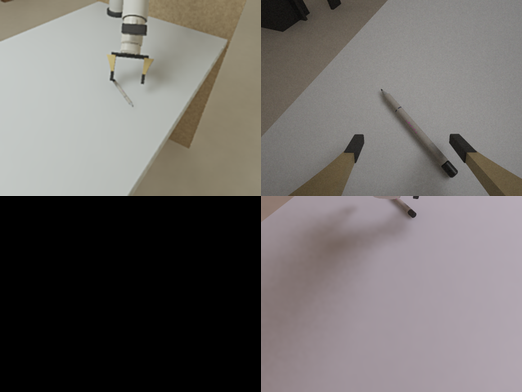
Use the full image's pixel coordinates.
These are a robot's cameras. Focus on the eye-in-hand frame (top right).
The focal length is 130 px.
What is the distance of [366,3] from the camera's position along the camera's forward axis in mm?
1920

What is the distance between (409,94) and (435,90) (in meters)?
0.033

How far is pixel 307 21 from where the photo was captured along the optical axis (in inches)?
68.97

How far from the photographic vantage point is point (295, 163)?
13.5cm

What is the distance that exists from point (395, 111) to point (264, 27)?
2.467m

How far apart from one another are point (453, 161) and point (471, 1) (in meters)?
0.345

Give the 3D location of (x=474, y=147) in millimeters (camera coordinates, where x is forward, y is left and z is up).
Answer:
(129, -81, -49)

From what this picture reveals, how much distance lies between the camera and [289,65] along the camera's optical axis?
50.57 inches

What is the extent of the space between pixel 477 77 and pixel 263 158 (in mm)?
268

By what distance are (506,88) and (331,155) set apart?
21.7 cm

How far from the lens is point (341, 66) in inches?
8.22

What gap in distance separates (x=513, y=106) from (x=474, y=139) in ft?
0.219

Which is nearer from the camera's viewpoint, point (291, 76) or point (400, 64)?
point (400, 64)

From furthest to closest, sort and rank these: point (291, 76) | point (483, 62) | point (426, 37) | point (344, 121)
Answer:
1. point (291, 76)
2. point (426, 37)
3. point (483, 62)
4. point (344, 121)

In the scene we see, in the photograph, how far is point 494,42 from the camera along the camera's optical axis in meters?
0.213

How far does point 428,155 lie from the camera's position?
0.129 meters

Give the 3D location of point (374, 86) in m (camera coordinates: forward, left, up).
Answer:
(0.181, 0.023, 0.015)

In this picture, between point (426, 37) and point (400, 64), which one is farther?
point (426, 37)

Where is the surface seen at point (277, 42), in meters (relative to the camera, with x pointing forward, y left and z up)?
(1.528, 1.311, 0.637)

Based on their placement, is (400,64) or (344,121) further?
(400,64)

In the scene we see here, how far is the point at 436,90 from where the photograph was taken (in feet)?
0.560

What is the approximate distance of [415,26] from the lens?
0.256 m

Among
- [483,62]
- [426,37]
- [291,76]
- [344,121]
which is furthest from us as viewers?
[291,76]
